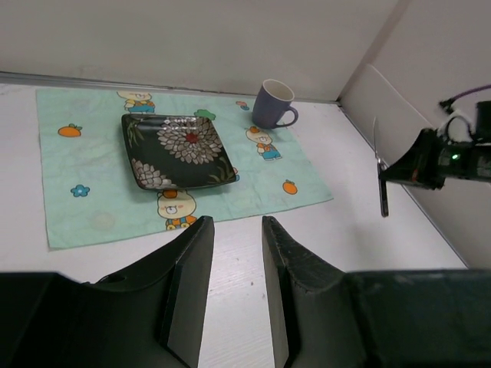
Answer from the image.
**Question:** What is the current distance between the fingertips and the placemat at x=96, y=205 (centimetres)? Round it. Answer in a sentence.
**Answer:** Right now, the placemat at x=96, y=205 is 40 centimetres from the gripper tips.

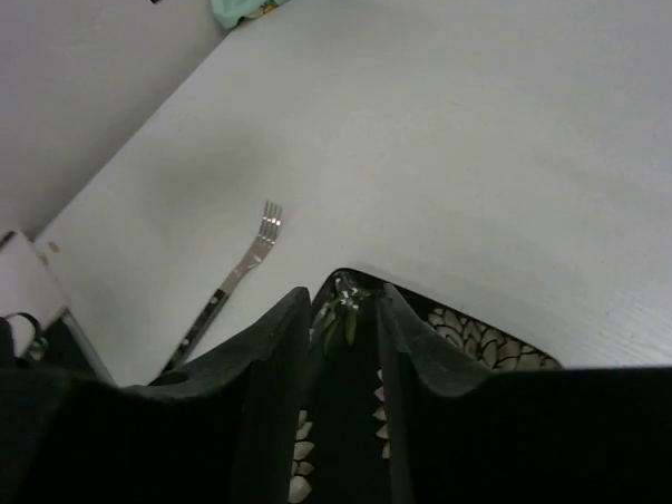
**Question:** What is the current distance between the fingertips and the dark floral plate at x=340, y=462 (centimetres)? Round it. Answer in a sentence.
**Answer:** Right now, the dark floral plate at x=340, y=462 is 22 centimetres from the gripper tips.

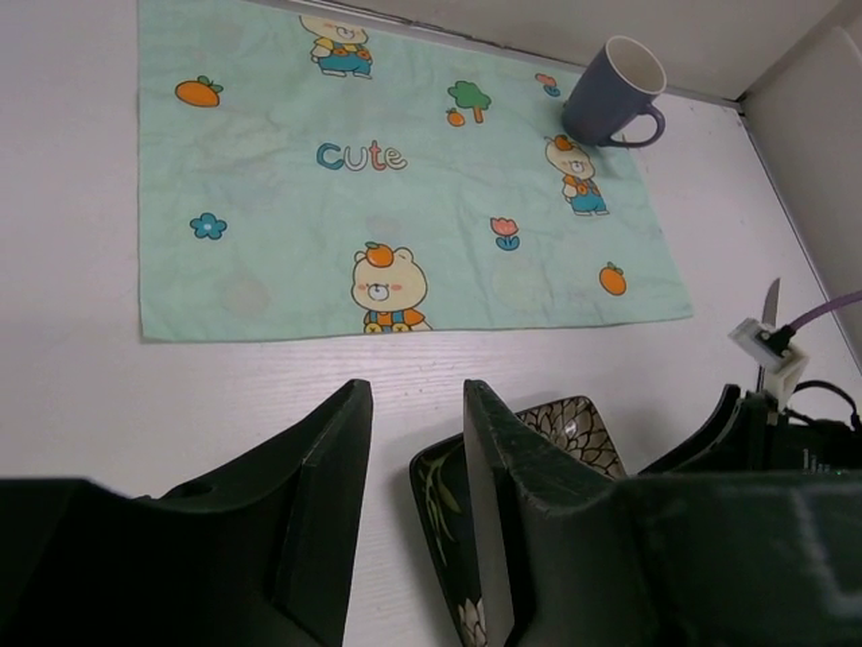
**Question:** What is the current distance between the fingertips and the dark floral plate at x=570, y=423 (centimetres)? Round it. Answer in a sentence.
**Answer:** Right now, the dark floral plate at x=570, y=423 is 34 centimetres from the gripper tips.

